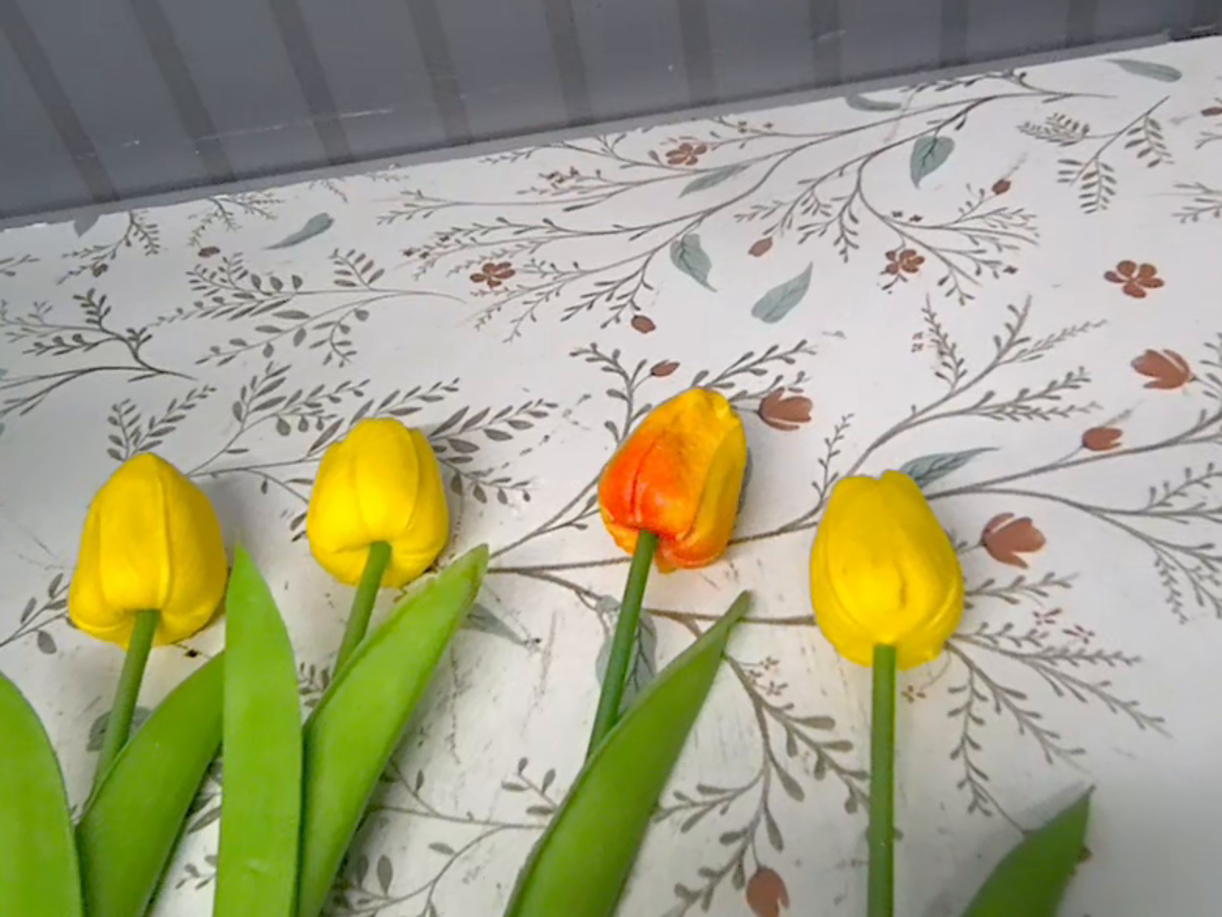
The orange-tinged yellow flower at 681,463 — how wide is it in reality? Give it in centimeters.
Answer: 3.2
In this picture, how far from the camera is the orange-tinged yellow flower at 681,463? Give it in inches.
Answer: 9.6
